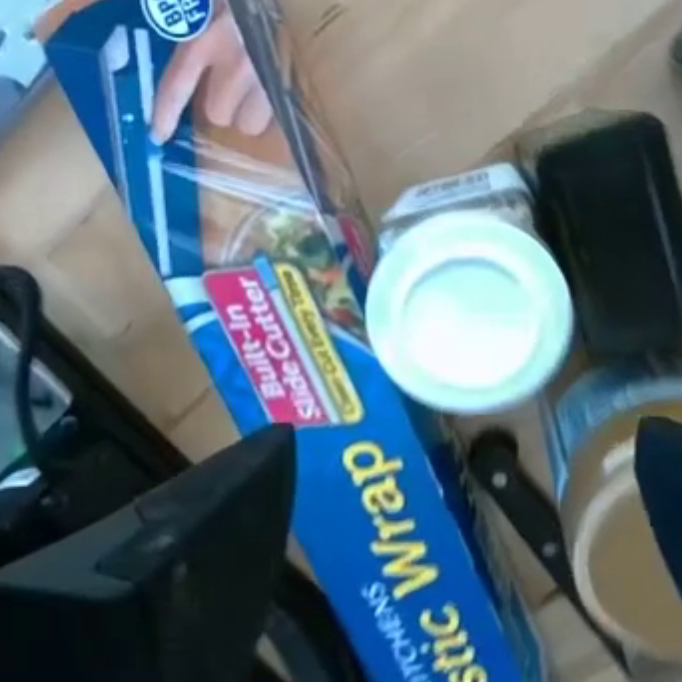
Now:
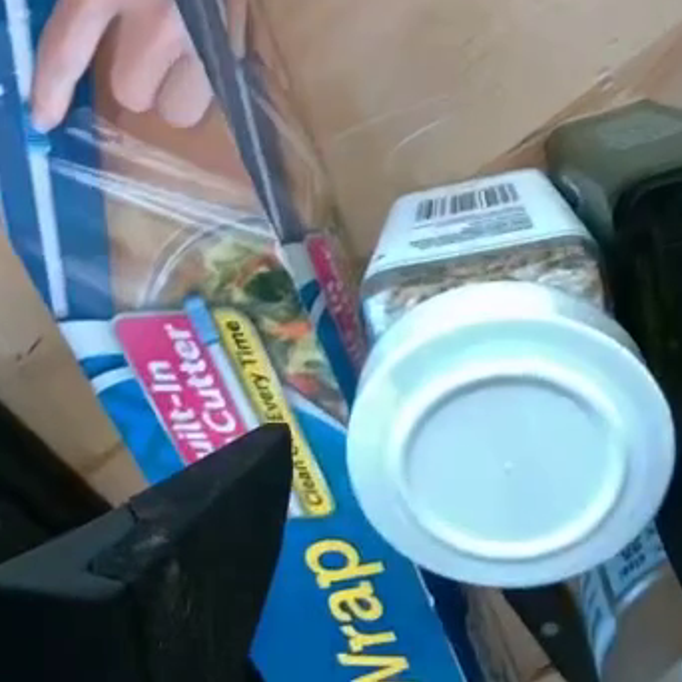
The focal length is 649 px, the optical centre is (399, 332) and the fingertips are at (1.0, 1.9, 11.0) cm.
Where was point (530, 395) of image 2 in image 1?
[479, 271]
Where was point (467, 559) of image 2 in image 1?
[450, 390]
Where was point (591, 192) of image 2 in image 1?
[531, 166]
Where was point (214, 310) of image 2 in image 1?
[274, 264]
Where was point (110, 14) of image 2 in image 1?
[205, 65]
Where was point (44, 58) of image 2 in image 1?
[161, 95]
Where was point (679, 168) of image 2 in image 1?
[575, 140]
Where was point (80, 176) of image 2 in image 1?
[182, 173]
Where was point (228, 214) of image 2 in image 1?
[282, 193]
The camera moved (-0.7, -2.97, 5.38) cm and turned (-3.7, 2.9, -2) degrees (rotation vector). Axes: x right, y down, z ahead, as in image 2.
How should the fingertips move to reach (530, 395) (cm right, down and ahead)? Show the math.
Same point in image 1: (479, 271)
Lens distortion: small
With the camera's turn undone = (479, 271) rotated by (3.7, -2.9, 2) degrees = (449, 231)
Shift in y = 231 - 395 = -164 px
Pixels from centre = 231 - 332 = -101 px
Depth = (focal length × move down - pixels from centre × move ahead) / shift = (649 × (-2.97) - (-101) × 5.38) / (-164) = (-1927.53 - (-543.38)) / (-164) = -1384.15 / (-164) = 8.4 cm
Right of the camera = (x - centre x) × depth / focal length = (530 - 399) × 8.4 / 649 = 1.7 cm
Down from the camera = (y - centre y) × depth / focal length = (395 - 332) × 8.4 / 649 = 0.8 cm
From the fingertips = (right, down, depth) - fingertips = (1.7, 0.8, 8.4) - (1.0, 1.9, 11.0) = (0.7, -1.1, -2.6) cm
Between the fingers? no
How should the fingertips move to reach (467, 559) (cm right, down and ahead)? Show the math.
Same point in image 1: (450, 390)
Lens distortion: small
With the camera's turn undone = (450, 390) rotated by (3.7, -2.9, 2) degrees = (416, 349)
Shift in y = 349 - 559 = -210 px
Pixels from centre = 349 - 332 = 17 px
Depth = (focal length × move down - pixels from centre × move ahead) / shift = (649 × (-2.97) - 17 × 5.38) / (-210) = (-1927.53 - 91.46) / (-210) = -2018.99 / (-210) = 9.6 cm
Right of the camera = (x - centre x) × depth / focal length = (467 - 399) × 9.6 / 649 = 1.0 cm
Down from the camera = (y - centre y) × depth / focal length = (559 - 332) × 9.6 / 649 = 3.4 cm
From the fingertips = (right, down, depth) - fingertips = (1.0, 3.4, 9.6) - (1.0, 1.9, 11.0) = (0.0, 1.5, -1.4) cm
Between the fingers? yes
